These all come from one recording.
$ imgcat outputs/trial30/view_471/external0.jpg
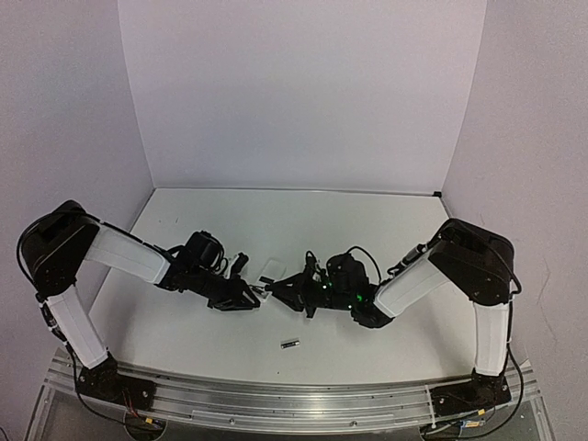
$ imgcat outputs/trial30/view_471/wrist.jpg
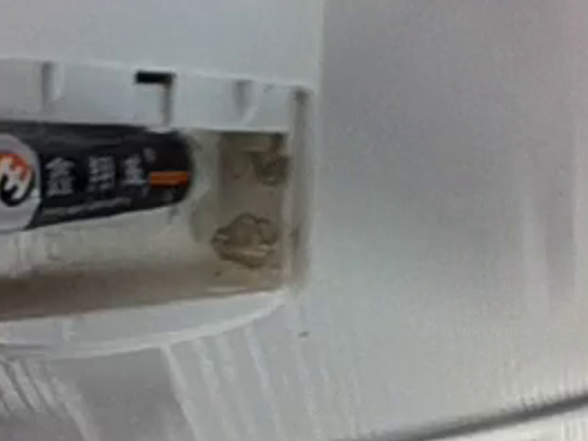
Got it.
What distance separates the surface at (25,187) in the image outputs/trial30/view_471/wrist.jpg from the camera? The surface at (25,187) in the image outputs/trial30/view_471/wrist.jpg sits about 0.07 m away.
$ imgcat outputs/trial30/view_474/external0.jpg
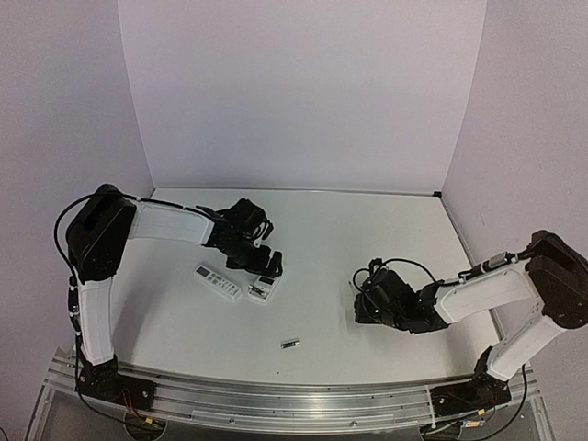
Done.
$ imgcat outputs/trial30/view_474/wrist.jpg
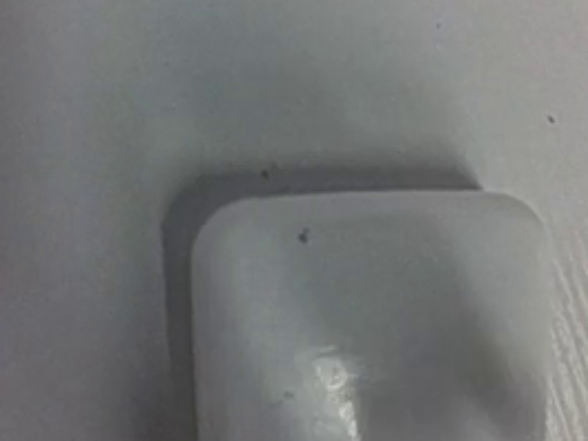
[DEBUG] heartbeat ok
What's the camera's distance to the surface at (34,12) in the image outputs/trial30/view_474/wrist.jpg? That's 0.11 m.
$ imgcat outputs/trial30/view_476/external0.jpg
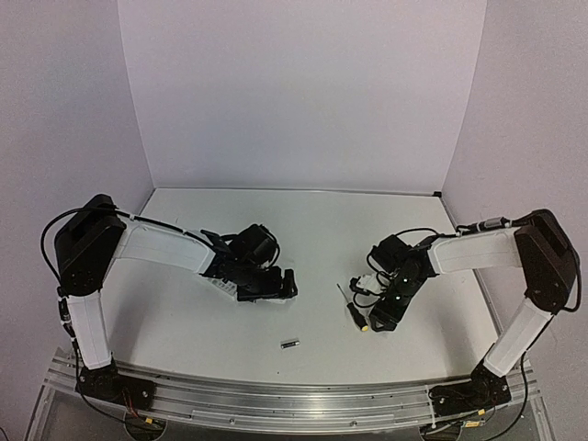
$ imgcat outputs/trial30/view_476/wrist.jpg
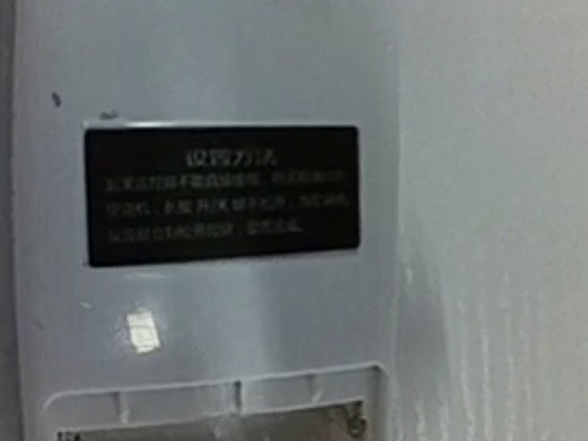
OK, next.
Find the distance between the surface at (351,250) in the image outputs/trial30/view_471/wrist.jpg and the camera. I'd estimate 0.14 m.
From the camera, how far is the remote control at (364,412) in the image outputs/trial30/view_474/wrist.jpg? 0.11 m from the camera.
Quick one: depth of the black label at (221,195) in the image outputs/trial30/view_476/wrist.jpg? Close to 0.10 m.
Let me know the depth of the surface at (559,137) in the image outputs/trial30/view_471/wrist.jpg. 0.19 m from the camera.
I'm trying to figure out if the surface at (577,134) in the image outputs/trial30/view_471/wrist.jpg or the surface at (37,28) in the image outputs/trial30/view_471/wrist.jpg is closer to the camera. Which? Closer: the surface at (37,28) in the image outputs/trial30/view_471/wrist.jpg
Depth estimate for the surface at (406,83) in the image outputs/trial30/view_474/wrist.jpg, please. Approximately 0.12 m.
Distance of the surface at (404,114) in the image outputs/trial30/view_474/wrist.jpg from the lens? It's about 0.12 m away.
